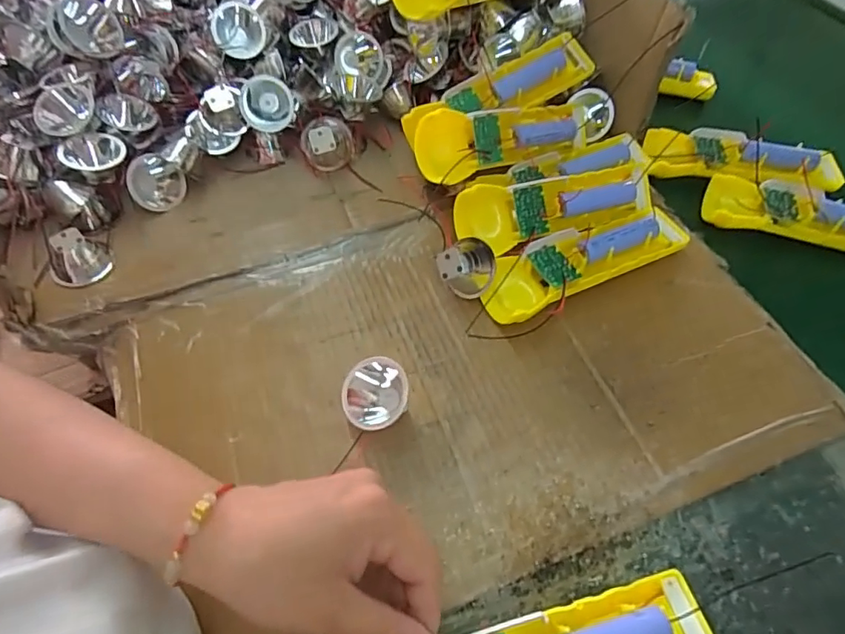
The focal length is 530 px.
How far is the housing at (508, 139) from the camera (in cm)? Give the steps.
Endpoints: (414, 158), (581, 107)
Physical size ≈ 13.8 cm
Apparent size = √((581 - 414)² + (158 - 107)²) = 175 px
Distance from the camera = focal length × physical size / apparent size = 530 × 13.8 / 175 = 41.8 cm
